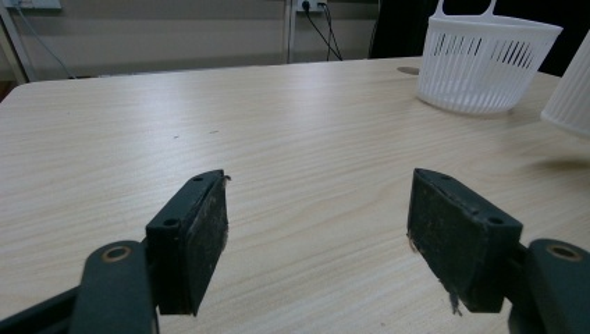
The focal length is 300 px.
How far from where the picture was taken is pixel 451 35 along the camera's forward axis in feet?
1.099

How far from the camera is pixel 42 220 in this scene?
17.2 cm

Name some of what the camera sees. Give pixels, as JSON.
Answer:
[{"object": "handle", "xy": [440, 9]}]

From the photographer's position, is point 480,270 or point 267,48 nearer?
point 480,270

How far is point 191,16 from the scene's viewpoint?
1.369 meters

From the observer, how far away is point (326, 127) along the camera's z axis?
0.306 m

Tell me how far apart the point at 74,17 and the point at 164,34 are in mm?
333

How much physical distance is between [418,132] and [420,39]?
128.8 cm

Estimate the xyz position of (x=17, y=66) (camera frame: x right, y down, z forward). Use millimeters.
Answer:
(-1093, -398, 1182)

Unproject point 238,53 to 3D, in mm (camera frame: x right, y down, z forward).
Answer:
(-293, -589, 1563)

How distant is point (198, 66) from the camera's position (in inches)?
59.21

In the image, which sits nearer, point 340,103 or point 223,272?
point 223,272

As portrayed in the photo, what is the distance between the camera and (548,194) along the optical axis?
235mm

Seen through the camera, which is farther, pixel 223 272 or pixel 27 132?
pixel 27 132

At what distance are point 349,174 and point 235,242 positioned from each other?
0.356 ft

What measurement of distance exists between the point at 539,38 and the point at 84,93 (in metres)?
0.484

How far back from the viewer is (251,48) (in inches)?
62.18

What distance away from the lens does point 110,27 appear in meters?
1.255
